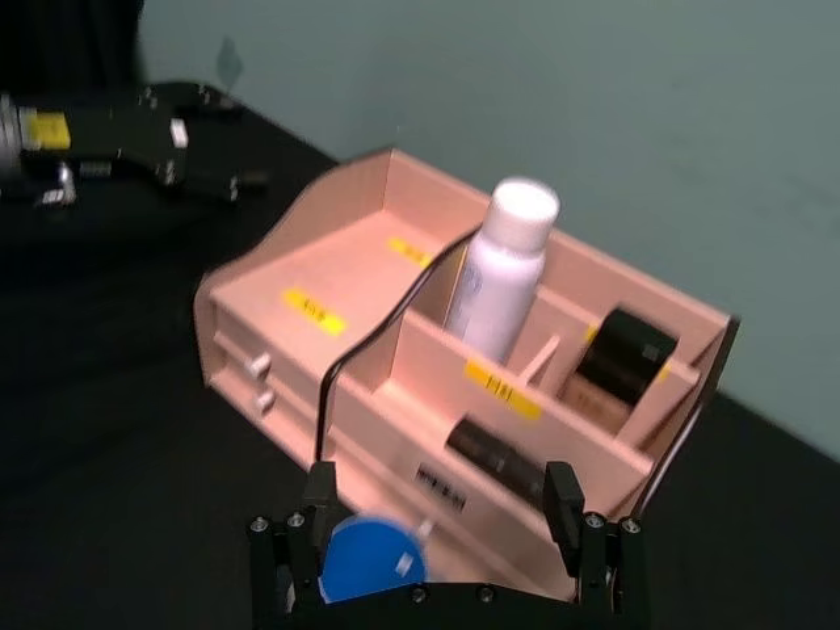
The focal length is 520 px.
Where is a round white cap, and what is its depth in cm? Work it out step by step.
Position in the image: (523, 210)
Endpoints: (490, 203), (553, 224)
Size in pixels = sqrt((553 - 490)**2 + (224 - 203)**2) = 66 px
Physical size ~ 3.3 cm
Depth = focal length * physical size / size in pixels = 520 * 3.3 / 66 = 26.0 cm
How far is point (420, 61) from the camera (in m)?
0.553
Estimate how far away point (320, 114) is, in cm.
68.4
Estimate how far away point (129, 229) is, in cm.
49.4
